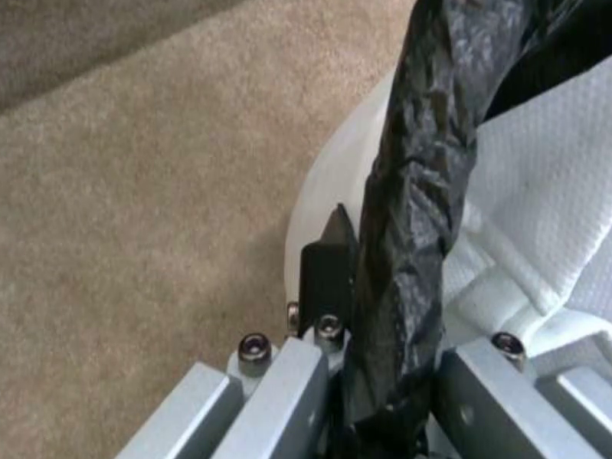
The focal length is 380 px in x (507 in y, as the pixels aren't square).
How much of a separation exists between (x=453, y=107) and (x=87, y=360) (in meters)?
0.360

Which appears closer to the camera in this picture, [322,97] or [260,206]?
[260,206]

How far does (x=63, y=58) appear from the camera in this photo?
39.9 cm

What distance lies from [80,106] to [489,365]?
43.0cm

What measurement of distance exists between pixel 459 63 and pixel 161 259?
35.0cm

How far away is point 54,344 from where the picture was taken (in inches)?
13.14

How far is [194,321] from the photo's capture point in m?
0.372

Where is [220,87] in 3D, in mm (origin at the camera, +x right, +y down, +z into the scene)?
(-100, -125, 446)

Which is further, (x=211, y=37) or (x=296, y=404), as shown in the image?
(x=211, y=37)

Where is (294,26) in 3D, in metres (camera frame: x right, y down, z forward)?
(-0.015, -0.204, 0.503)

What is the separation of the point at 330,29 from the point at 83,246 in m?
0.368

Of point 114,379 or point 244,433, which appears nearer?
point 244,433

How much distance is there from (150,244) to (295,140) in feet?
0.616

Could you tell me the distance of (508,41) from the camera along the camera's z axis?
83 mm

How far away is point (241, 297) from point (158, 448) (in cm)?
32.5

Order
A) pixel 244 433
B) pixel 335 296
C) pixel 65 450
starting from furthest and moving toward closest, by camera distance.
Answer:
1. pixel 65 450
2. pixel 335 296
3. pixel 244 433

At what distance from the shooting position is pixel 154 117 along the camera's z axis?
0.412 metres

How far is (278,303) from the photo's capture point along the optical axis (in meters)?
0.400

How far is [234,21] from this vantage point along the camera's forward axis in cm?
47.5

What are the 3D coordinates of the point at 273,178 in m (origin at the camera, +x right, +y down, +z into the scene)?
(-0.038, -0.044, 0.437)

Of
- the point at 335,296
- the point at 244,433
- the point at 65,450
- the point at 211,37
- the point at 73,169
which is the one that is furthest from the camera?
the point at 211,37

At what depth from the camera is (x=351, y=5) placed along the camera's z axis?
547 mm

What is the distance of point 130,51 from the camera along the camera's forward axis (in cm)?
42.3
